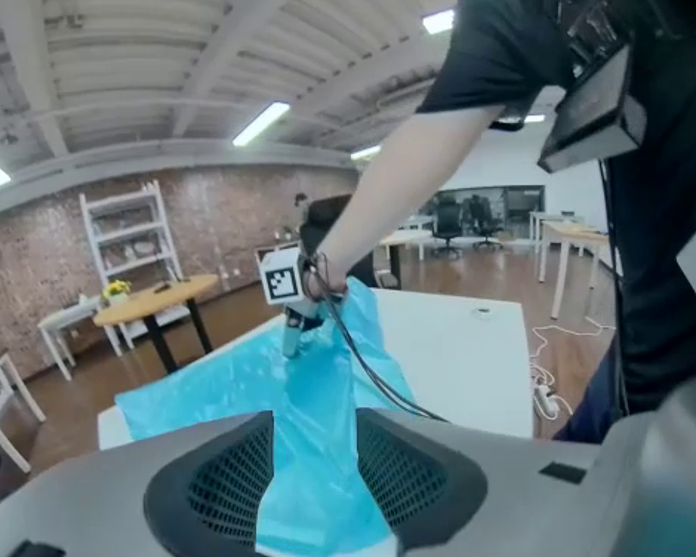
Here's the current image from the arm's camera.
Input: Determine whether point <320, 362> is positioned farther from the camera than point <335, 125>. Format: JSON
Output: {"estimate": false}
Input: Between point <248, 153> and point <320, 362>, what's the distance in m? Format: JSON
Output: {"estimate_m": 4.82}
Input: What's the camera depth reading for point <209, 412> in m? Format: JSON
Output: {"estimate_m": 0.28}
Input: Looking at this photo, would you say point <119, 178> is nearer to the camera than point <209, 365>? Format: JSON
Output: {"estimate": false}
